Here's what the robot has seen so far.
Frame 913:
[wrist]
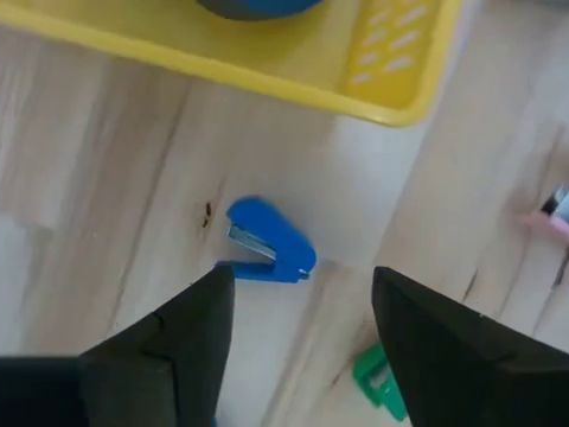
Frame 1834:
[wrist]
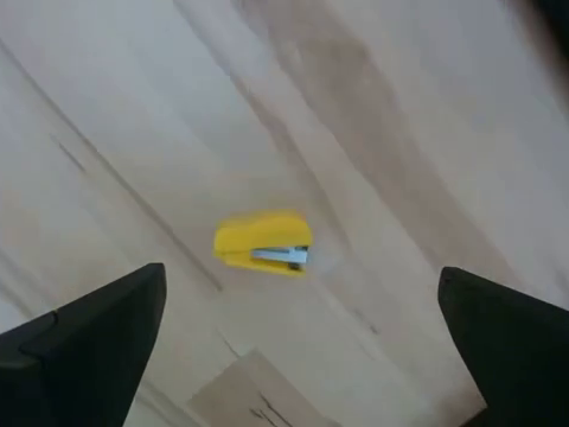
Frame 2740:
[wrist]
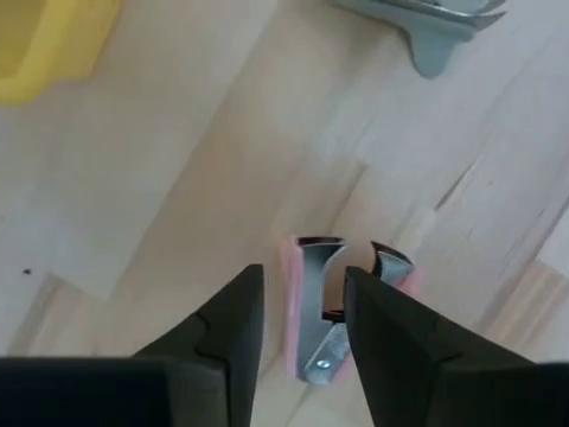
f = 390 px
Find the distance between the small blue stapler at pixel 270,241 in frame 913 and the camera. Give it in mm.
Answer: The small blue stapler at pixel 270,241 in frame 913 has a depth from the camera of 147 mm.
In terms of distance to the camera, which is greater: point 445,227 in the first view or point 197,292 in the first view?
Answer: Comparing point 197,292 in the first view and point 445,227 in the first view, the more distant object is point 445,227 in the first view.
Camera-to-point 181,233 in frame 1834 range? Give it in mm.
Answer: The camera is separated from point 181,233 in frame 1834 by 158 mm.
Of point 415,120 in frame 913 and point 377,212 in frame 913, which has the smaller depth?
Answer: Out of point 415,120 in frame 913 and point 377,212 in frame 913, closest to the camera is point 415,120 in frame 913.
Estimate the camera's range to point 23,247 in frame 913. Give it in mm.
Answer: Looking through the camera, point 23,247 in frame 913 is about 154 mm away.
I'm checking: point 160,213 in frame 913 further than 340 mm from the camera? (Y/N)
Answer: N
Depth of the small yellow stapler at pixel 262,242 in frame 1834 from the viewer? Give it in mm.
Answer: The small yellow stapler at pixel 262,242 in frame 1834 is at a depth of 150 mm.
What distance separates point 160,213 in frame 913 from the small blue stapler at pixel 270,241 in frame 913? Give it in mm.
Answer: The direct distance between point 160,213 in frame 913 and the small blue stapler at pixel 270,241 in frame 913 works out to 48 mm.
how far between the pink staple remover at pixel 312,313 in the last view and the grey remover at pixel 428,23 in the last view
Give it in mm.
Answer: Going straight from the pink staple remover at pixel 312,313 in the last view to the grey remover at pixel 428,23 in the last view covers 103 mm.
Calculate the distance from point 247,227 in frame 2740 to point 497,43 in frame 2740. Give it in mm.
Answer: The direct distance between point 247,227 in frame 2740 and point 497,43 in frame 2740 works out to 108 mm.
